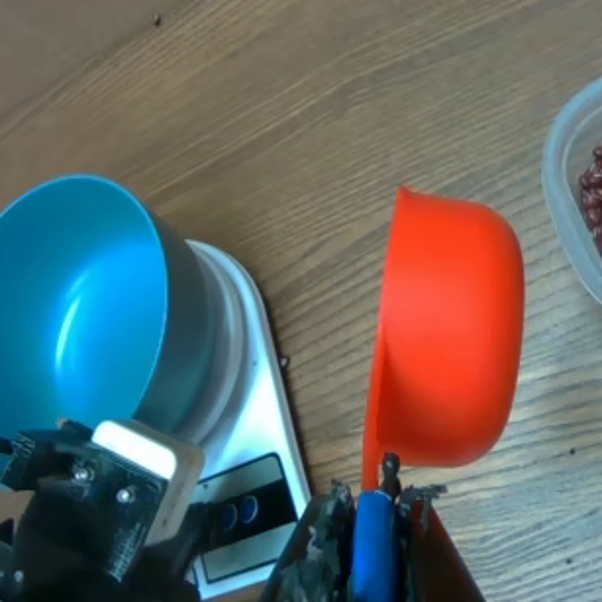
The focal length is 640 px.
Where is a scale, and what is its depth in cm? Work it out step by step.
Location: (253, 483)
Opposite edges: (226, 254), (253, 583)
Size in pixels = sqrt((253 - 226)^2 + (583 - 254)^2) = 330 px
Actual size: about 19.2 cm
Distance from the camera = focal length * actual size / size in pixels = 640 * 19.2 / 330 = 37.2 cm
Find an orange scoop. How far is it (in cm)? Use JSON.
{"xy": [450, 301], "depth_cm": 10.1}
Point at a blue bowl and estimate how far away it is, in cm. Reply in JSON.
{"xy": [75, 338], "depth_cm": 40.6}
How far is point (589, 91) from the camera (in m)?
0.277
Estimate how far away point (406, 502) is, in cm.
8.7
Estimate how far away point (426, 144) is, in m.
0.391
